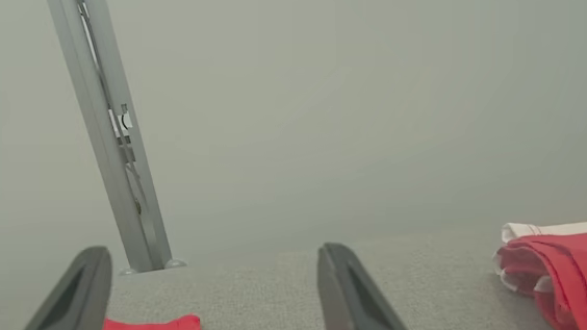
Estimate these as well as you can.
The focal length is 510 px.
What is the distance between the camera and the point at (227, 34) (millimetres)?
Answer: About 701 mm
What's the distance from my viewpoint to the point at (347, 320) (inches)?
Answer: About 3.4 in
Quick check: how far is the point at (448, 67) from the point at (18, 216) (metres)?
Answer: About 0.657 m
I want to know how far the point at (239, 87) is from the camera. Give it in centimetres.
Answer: About 72.2 cm
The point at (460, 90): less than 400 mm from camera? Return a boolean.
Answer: False
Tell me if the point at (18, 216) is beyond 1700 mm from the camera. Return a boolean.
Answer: False
